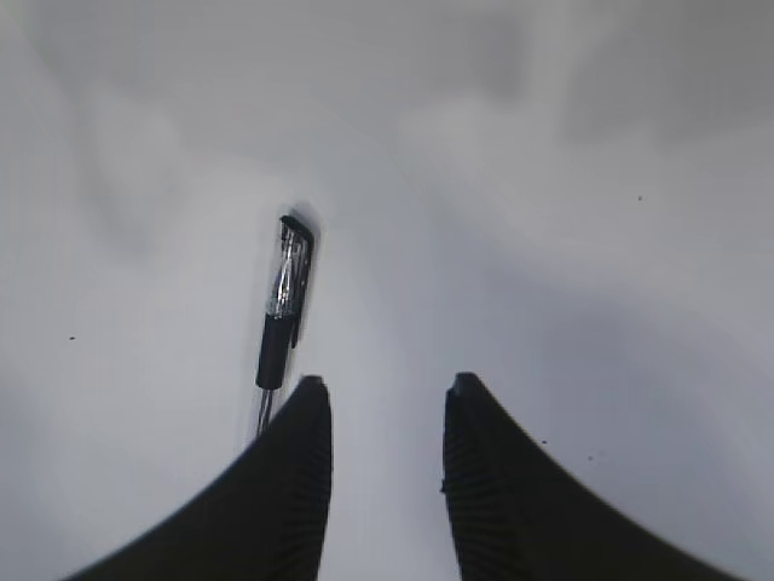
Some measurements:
Is the pointing axis of your fingers within 2.2 centimetres of the pen located at (281, 317)?
Answer: nope
How far ahead of your fingertips is the pen located at (281, 317), counting only the way the gripper faces? Use centimeters.
Answer: 9.3 centimetres
